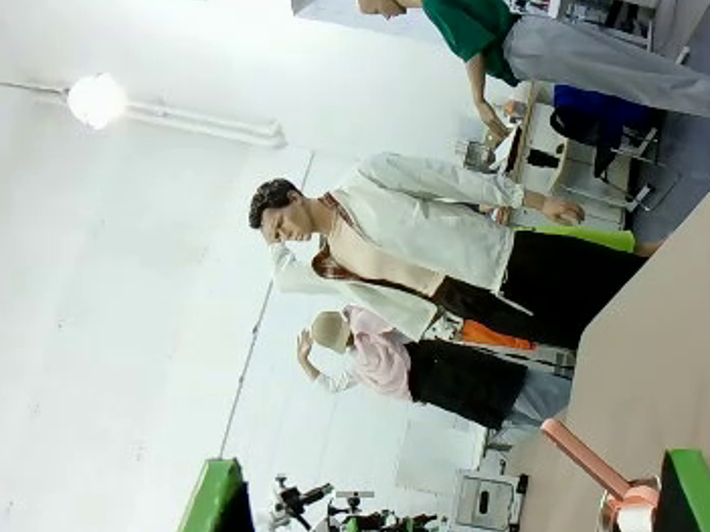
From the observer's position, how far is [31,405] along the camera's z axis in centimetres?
383.5

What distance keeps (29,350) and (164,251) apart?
3.255 ft

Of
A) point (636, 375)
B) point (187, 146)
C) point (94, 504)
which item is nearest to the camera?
point (636, 375)

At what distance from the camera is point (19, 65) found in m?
4.288

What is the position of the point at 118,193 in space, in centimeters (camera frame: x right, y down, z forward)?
(-146.1, -44.4, 434.3)

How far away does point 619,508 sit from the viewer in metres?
0.700

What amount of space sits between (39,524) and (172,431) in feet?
3.080

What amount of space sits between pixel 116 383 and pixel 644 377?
353.9 centimetres

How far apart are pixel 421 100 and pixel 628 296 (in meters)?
3.283

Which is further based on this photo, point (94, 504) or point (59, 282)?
point (59, 282)

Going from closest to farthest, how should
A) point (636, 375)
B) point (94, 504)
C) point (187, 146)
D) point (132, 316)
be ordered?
1. point (636, 375)
2. point (94, 504)
3. point (132, 316)
4. point (187, 146)

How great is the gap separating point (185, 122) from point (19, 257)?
1325mm

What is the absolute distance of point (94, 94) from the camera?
3.264 meters

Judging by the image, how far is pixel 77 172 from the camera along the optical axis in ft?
14.283

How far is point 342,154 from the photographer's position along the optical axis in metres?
4.643

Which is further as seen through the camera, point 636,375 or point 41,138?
point 41,138

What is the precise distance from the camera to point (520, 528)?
2268 mm

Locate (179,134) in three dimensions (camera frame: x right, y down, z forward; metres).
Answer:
(-1.128, -0.825, 4.525)

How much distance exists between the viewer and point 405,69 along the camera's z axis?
402.9 centimetres

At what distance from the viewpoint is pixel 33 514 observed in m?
3.617

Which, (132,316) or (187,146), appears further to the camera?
(187,146)

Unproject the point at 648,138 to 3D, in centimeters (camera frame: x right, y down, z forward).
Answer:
(161.6, -72.2, 381.1)

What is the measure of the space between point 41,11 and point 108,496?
2841mm
